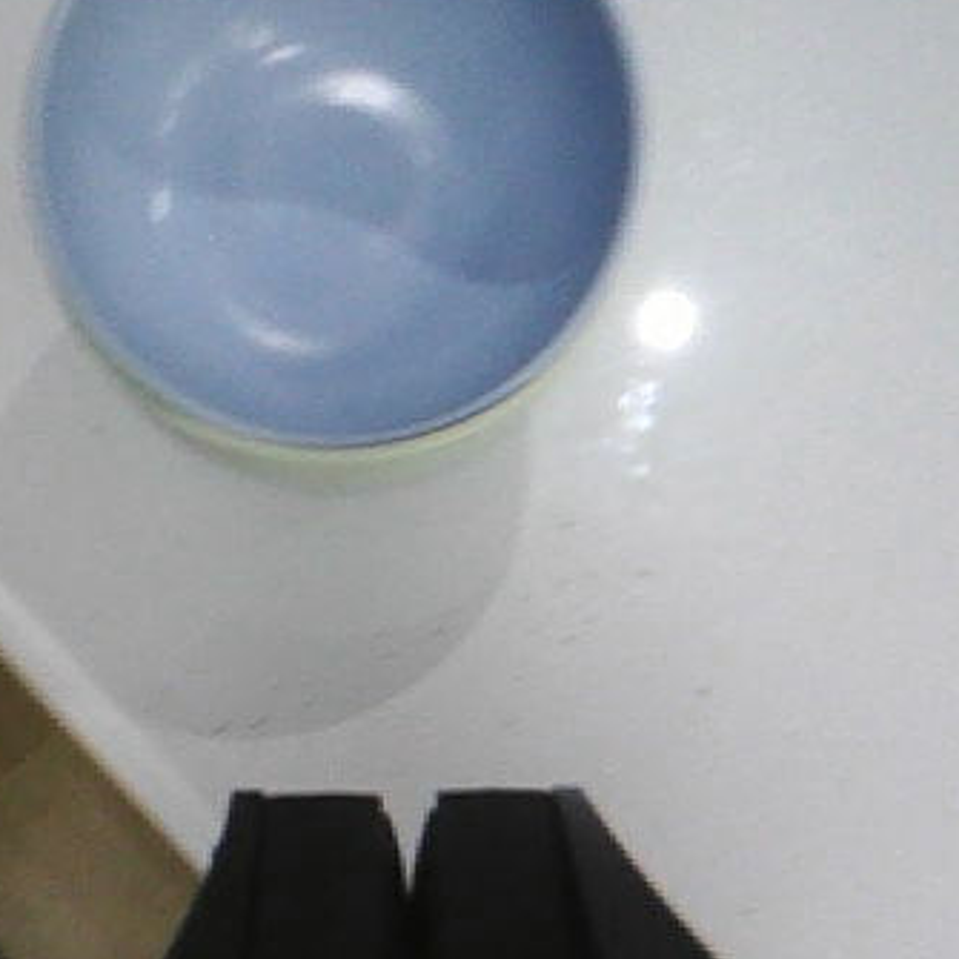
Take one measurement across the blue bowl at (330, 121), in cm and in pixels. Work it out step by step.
True size ≈ 13.1 cm
Edge pixels: (35, 156), (631, 156)
Size in the image = 631 - 35 = 596 px
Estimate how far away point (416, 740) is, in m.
0.335
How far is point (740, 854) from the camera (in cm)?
32.8
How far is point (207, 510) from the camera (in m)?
0.355
